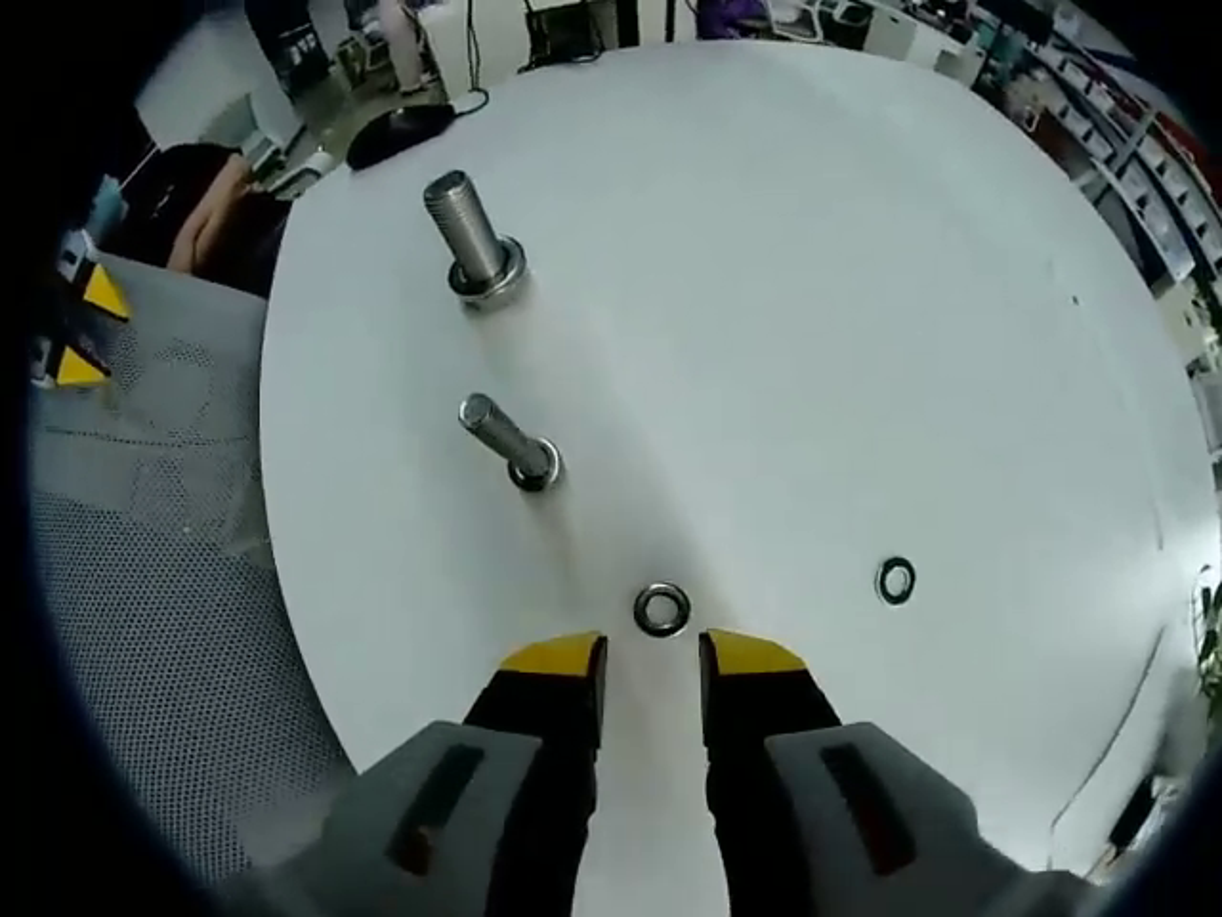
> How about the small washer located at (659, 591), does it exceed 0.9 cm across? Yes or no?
yes
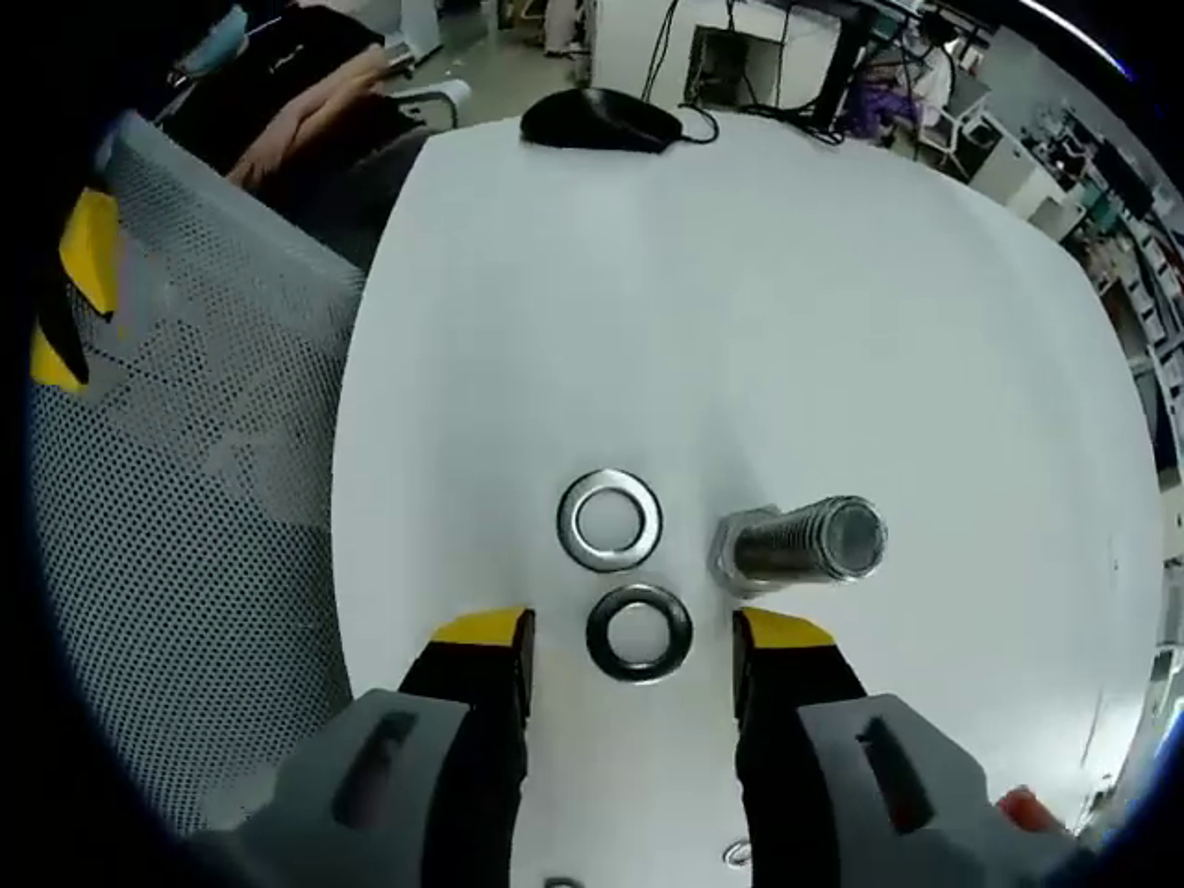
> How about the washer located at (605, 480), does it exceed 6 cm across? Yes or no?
no
